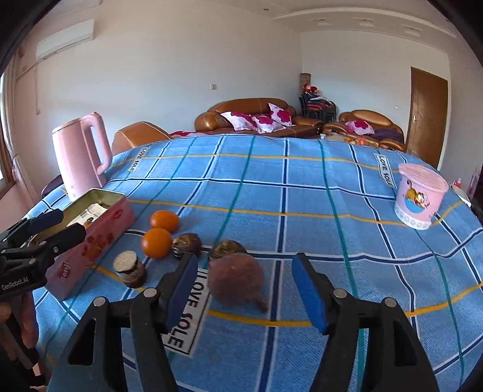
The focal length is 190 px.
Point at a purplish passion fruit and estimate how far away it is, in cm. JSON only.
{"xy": [236, 279], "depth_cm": 13.3}
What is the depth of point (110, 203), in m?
0.30
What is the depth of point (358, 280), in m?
0.15
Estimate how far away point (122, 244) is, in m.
0.22
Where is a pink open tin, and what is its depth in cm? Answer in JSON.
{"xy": [100, 232], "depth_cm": 20.2}
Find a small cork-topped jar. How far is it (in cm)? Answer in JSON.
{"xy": [130, 268], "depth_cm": 15.6}
